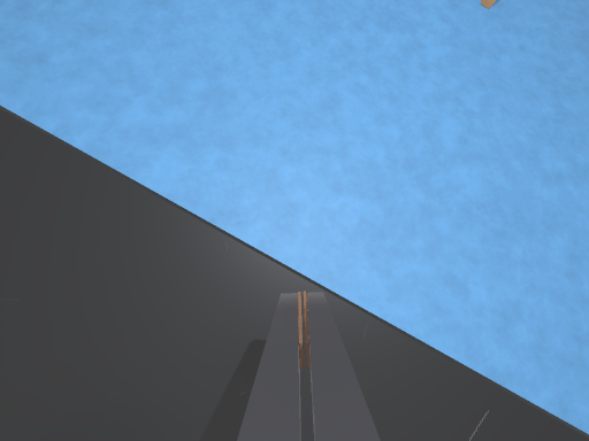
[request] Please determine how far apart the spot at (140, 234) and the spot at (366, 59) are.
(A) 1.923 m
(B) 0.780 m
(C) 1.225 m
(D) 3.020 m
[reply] (C)
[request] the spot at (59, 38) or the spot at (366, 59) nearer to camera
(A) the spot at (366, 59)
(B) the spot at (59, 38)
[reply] (B)
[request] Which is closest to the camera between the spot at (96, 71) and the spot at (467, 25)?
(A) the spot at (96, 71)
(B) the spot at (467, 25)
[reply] (A)
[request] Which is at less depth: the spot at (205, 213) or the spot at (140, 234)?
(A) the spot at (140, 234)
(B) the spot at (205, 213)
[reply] (A)
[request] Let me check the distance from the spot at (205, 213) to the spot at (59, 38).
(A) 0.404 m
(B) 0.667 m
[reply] (B)
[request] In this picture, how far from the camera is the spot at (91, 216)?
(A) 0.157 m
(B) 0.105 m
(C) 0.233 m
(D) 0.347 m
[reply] (A)
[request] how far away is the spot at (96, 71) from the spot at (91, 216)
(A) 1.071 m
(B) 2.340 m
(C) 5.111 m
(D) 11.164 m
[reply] (A)
